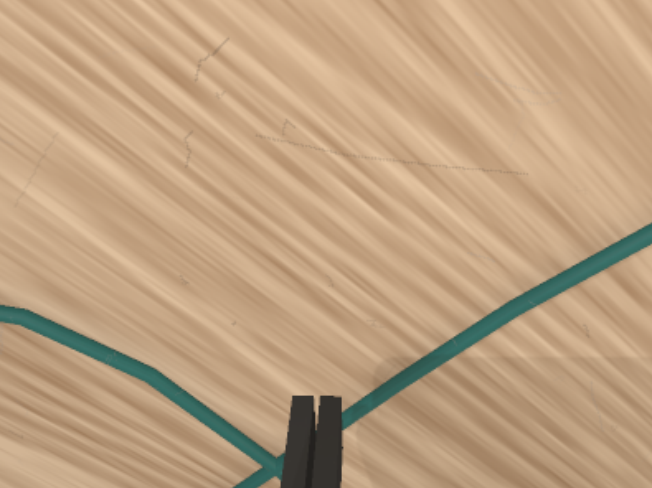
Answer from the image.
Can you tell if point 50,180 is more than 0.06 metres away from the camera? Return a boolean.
True
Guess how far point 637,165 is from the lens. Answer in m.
0.130 metres
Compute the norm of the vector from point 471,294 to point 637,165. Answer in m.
0.043 metres
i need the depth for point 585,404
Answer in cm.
16.8 centimetres
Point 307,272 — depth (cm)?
14.8 centimetres
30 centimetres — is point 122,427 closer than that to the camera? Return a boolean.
True
